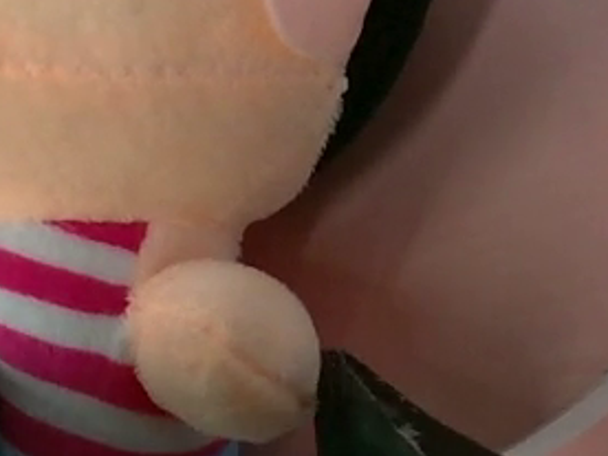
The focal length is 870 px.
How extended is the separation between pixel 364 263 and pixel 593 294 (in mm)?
40

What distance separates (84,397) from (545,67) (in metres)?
0.097

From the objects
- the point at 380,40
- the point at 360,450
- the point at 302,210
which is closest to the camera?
the point at 360,450

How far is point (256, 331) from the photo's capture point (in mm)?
122

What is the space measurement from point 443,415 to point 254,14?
0.241 ft

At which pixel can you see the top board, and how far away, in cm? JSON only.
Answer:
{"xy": [571, 109], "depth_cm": 15.3}

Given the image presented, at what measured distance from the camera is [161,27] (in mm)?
118

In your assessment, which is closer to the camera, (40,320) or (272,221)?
(40,320)

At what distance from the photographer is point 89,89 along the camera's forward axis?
0.118 meters

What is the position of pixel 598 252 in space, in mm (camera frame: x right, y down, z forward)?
(46, 4, 144)

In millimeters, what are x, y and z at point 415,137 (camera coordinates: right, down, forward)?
(20, -17, 167)

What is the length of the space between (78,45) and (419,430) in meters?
0.068

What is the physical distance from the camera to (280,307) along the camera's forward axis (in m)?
0.126

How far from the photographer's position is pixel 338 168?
17.3 centimetres

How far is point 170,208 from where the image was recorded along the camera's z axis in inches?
5.12

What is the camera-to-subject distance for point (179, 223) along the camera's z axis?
132 mm

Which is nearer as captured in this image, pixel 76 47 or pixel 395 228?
pixel 76 47

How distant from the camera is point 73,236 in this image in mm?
129
